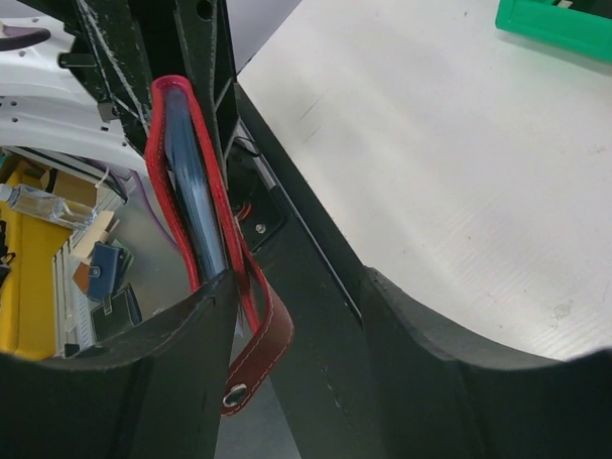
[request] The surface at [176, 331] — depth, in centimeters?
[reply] 8.6
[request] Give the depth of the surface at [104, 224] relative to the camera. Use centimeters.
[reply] 75.9
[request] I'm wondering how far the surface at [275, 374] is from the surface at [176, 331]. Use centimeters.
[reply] 38.7
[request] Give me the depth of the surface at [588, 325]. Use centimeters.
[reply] 29.9
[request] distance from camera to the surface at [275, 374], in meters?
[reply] 0.446
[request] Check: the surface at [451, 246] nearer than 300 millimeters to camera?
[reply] No
